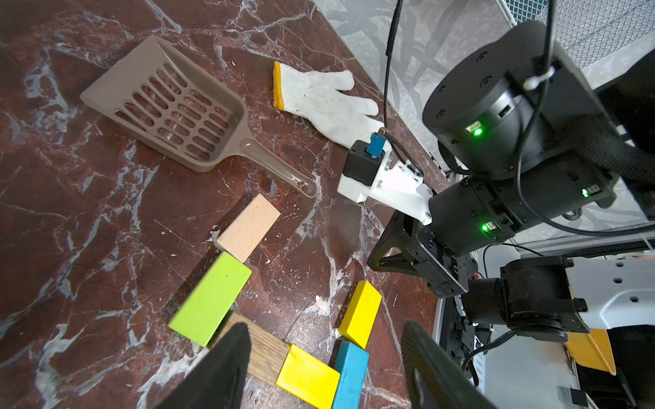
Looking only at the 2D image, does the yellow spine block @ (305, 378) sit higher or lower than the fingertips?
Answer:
lower
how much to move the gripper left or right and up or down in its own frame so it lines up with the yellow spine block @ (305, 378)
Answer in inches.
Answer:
left 0.7 inches; down 5.1 inches
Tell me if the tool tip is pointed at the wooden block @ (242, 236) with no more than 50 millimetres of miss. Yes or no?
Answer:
no
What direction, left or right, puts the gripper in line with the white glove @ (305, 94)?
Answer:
left
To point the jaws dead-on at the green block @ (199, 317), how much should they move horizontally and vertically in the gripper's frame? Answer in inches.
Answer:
left 3.7 inches; down 2.3 inches
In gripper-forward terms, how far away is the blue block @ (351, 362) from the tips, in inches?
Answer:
3.0 inches
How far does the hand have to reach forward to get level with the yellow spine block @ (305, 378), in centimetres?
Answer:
5.2 centimetres
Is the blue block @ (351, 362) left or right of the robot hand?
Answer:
right
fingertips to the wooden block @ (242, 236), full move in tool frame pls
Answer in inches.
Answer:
left 3.0 inches; down 1.2 inches; forward 4.3 inches
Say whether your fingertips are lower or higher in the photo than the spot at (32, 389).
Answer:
higher
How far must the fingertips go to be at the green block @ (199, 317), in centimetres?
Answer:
12.3 centimetres
